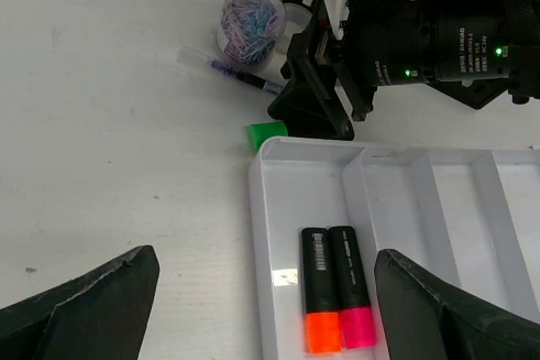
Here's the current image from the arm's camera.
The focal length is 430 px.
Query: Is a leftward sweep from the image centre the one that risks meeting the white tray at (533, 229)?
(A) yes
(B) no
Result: (B) no
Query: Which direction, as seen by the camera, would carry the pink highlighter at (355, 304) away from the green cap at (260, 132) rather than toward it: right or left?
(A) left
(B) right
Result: (B) right
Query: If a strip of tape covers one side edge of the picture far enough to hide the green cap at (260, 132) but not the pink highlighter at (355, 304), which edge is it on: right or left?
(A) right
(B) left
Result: (B) left
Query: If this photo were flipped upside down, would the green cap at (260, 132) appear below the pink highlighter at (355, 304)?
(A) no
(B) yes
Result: (B) yes
